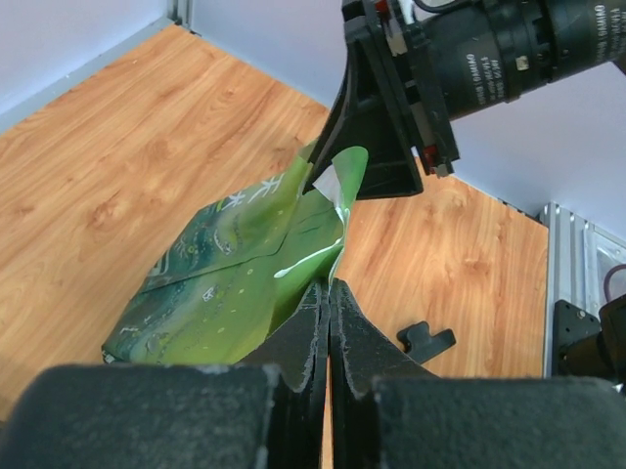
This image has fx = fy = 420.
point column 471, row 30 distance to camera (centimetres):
21
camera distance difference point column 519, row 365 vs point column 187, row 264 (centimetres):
20
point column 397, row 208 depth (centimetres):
61
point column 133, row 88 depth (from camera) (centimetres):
59
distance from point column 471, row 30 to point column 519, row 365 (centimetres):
45
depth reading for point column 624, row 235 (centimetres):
72
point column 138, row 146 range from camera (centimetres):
54
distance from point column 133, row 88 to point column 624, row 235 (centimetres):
84
